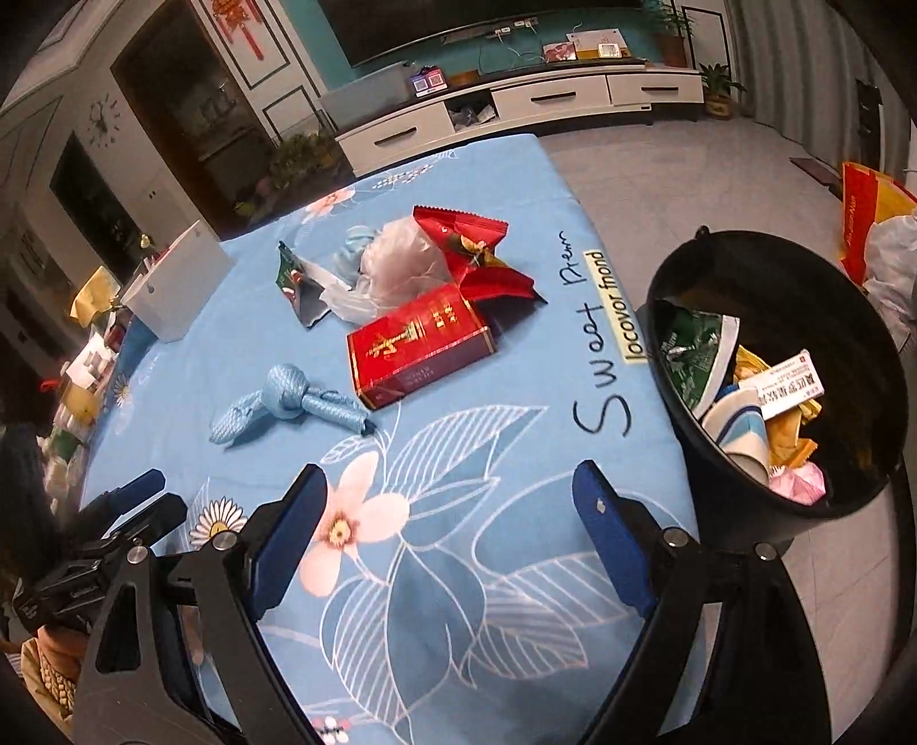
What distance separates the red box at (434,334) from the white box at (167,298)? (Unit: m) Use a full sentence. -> The segment joining the red box at (434,334) and the white box at (167,298) has a length of 0.502 m.
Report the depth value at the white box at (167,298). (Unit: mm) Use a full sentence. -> From the lens, the white box at (167,298) is about 418 mm away.
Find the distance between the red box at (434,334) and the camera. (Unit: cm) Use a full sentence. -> The depth of the red box at (434,334) is 21.2 cm.
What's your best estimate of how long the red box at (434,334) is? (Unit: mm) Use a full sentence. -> Based on the photo, the length of the red box at (434,334) is estimated at 86 mm.
